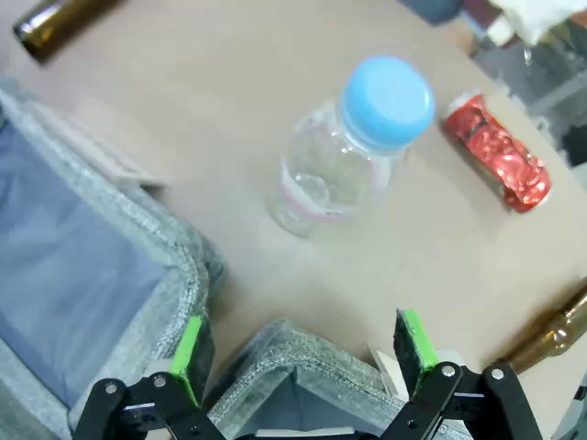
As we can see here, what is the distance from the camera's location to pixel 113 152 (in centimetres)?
24.2

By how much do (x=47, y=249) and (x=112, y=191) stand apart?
0.137 m

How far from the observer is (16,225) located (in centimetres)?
21.4

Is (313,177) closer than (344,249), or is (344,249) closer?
(313,177)

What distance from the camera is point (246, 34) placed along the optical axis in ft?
0.927

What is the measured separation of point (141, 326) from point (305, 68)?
0.257m

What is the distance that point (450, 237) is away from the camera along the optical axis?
28.0 centimetres

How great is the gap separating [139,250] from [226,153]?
0.102m

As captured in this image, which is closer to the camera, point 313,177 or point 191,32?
point 313,177

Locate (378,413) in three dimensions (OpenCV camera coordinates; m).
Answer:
(0.067, 0.149, 0.232)

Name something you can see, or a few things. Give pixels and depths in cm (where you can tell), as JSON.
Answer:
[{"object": "crushed red can", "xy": [495, 152], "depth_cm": 25.6}, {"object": "clear plastic bottle", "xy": [353, 148]}]

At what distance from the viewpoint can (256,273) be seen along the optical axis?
9.91 inches

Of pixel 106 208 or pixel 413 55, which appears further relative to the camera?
pixel 413 55

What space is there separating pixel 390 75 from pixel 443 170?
8.64 inches

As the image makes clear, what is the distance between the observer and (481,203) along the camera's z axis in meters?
0.291

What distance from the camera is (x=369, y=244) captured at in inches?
10.55

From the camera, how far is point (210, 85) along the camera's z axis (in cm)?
26.9

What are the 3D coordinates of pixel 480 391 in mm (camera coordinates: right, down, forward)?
(59, 52, 85)
